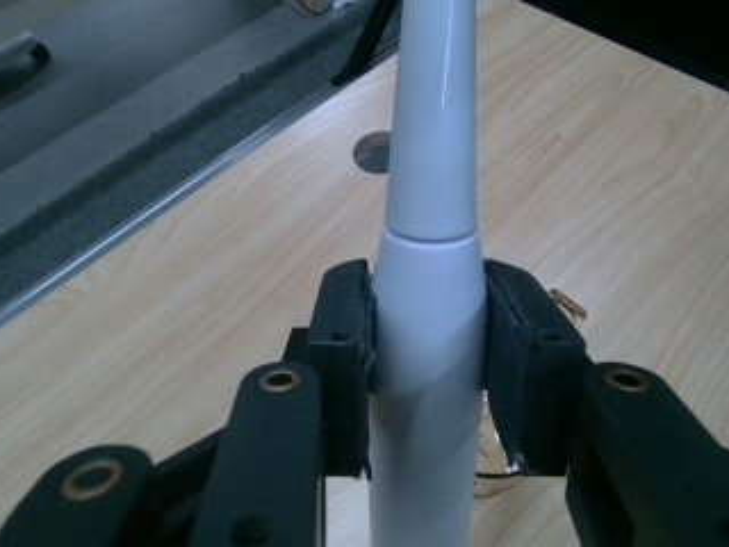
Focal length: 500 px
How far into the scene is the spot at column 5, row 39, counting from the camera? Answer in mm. It's 1052 mm away.
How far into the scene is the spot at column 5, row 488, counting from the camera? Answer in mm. It's 303 mm away.
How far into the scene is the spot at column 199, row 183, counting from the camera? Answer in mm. It's 1203 mm away.
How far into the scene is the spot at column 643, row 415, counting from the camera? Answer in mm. It's 62 mm away.
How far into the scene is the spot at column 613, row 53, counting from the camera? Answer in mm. It's 455 mm away.
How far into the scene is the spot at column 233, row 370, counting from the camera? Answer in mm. It's 329 mm away.
